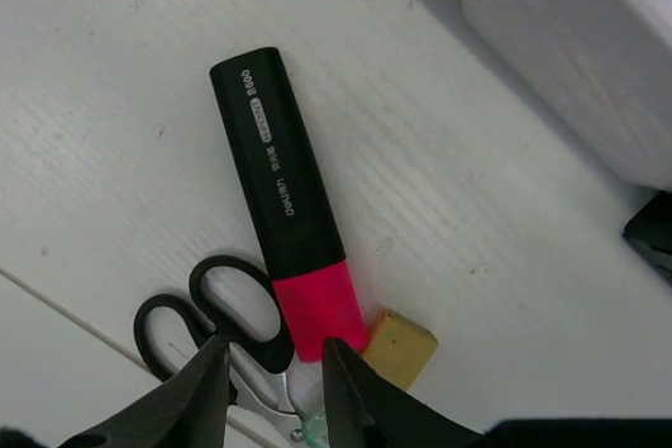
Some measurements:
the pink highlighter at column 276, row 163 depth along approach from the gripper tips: 5.1 cm
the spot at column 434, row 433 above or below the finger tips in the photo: below
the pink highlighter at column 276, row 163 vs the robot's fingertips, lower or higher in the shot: higher
